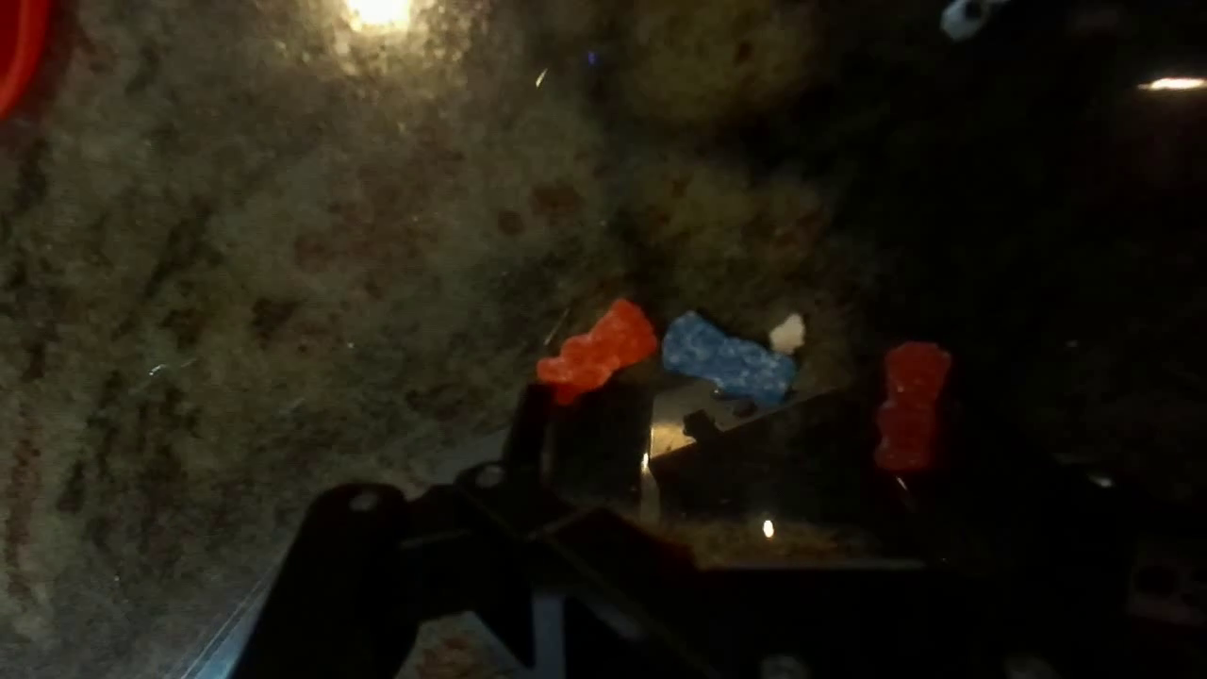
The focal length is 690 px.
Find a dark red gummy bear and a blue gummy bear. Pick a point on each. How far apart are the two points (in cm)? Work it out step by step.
Dark red gummy bear: pixel (914, 405), depth ~ 15.3 cm
Blue gummy bear: pixel (725, 356), depth ~ 15.6 cm
Difference in the image plane ~ 4.3 cm
Depth difference = 15.6 - 15.3 = 0.3 cm
Straight-line distance = sqrt(difference in the image plane**2 + depth difference**2) = sqrt(4.3**2 + 0.3**2) = 4.3 cm
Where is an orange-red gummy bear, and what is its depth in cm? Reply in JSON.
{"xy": [603, 346], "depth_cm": 15.4}
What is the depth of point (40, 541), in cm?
19.7
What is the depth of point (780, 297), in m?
0.152
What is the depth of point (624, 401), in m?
0.165
